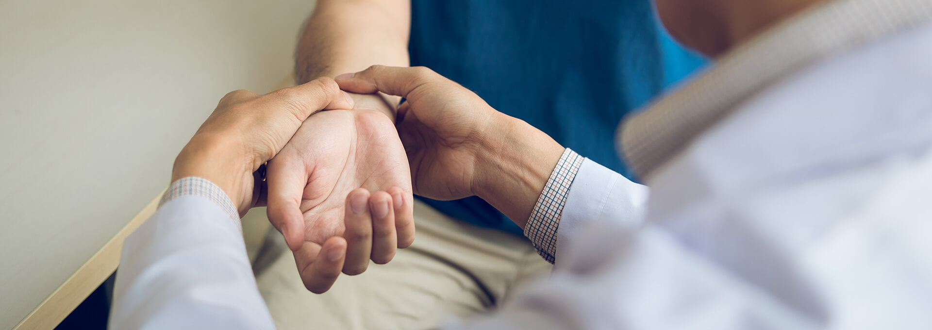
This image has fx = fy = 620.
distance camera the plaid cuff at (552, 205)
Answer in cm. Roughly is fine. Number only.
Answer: 46
